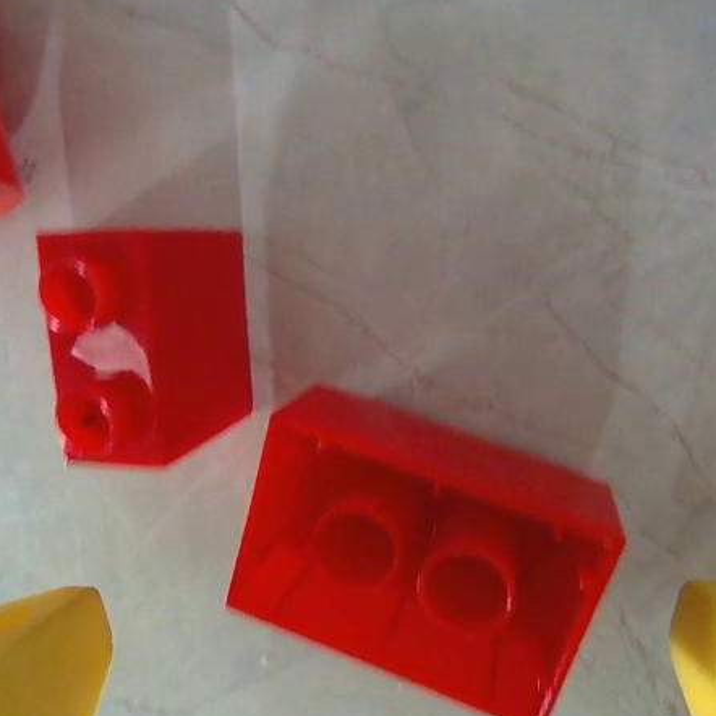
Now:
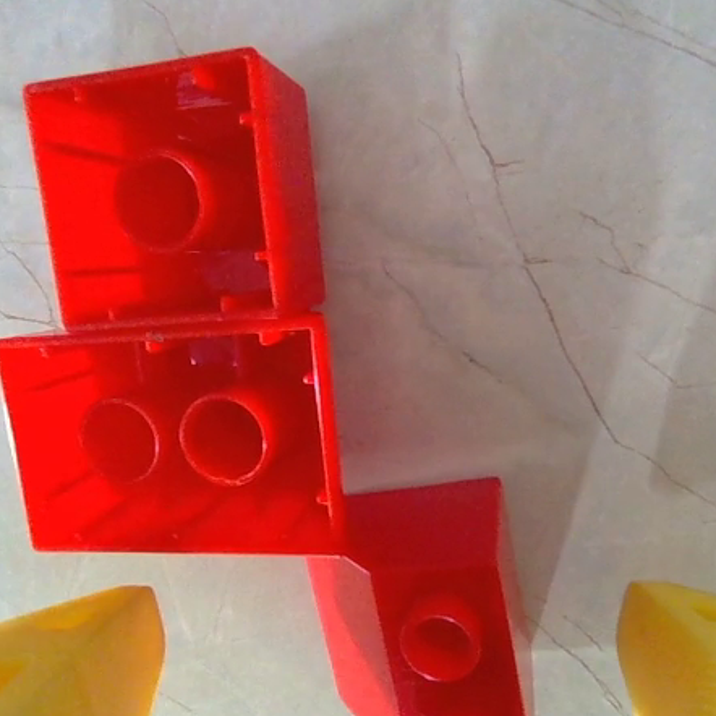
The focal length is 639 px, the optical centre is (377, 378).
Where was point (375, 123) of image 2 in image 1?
out of view
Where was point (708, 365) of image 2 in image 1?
out of view
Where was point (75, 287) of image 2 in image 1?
out of view
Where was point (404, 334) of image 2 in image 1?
[70, 13]
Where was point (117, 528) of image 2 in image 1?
out of view
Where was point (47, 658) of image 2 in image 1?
on the gripper
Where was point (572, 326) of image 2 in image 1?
out of view
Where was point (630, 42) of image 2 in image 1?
out of view
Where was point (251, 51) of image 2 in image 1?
out of view
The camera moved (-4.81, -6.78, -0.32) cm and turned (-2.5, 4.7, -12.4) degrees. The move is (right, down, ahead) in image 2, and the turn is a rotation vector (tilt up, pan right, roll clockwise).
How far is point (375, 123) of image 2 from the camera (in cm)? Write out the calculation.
Match in image 1: out of view, so can't triangulate
Estimated depth ≈ 9.4 cm
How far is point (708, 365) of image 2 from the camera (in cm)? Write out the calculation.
Match in image 1: out of view, so can't triangulate
Estimated depth ≈ 9.2 cm
